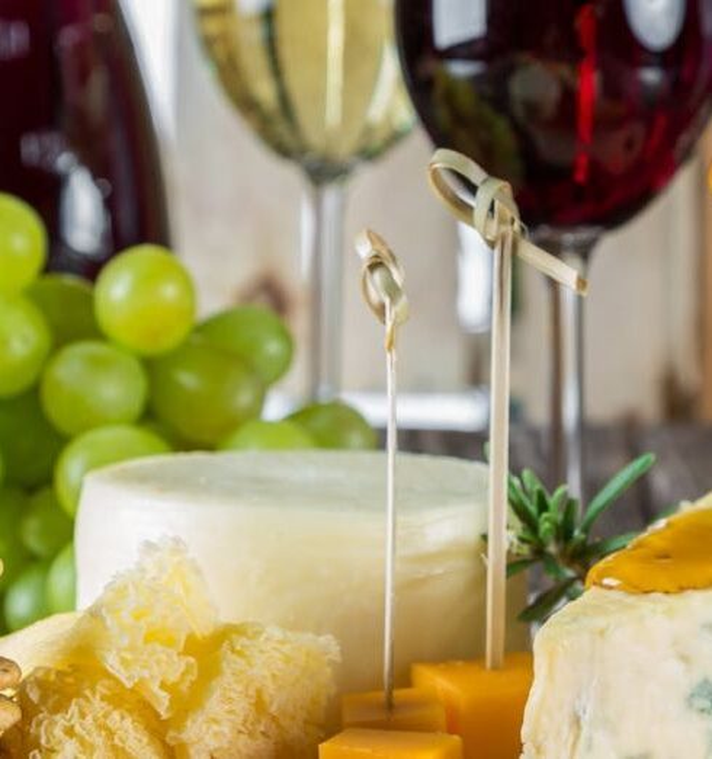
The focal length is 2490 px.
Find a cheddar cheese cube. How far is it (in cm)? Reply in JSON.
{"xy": [401, 713], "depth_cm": 47.1}
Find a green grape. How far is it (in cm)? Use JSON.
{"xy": [100, 457], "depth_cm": 61.6}
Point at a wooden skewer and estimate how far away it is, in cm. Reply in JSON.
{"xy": [503, 246], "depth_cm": 49.1}
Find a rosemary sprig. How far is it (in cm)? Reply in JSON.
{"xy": [563, 534], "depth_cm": 53.0}
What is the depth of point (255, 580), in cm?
52.0
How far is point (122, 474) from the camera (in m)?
0.557
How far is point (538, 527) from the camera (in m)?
0.531
